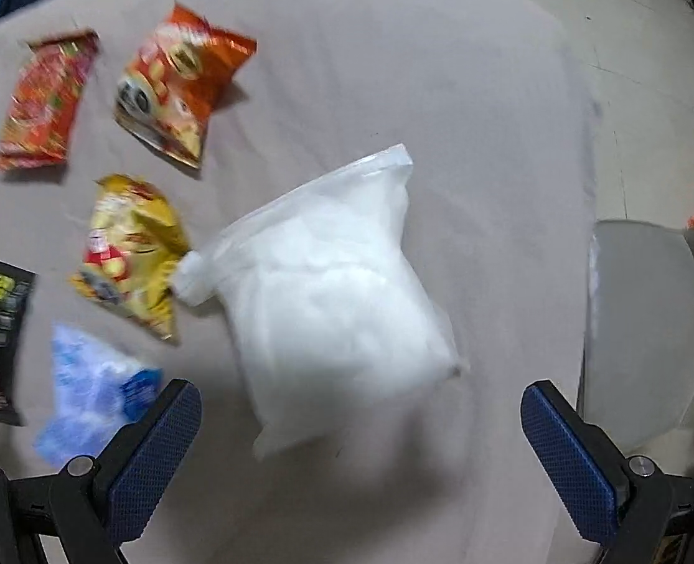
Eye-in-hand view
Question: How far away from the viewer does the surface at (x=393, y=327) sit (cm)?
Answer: 13.9 cm.

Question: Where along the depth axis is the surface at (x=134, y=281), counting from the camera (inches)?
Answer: 6.4 in.

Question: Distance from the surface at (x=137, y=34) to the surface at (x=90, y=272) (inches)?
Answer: 6.6 in.

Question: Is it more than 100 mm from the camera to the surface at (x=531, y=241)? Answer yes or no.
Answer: Yes.

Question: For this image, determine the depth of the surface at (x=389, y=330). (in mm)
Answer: 139 mm.

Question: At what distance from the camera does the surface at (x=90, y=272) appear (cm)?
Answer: 15.9 cm.

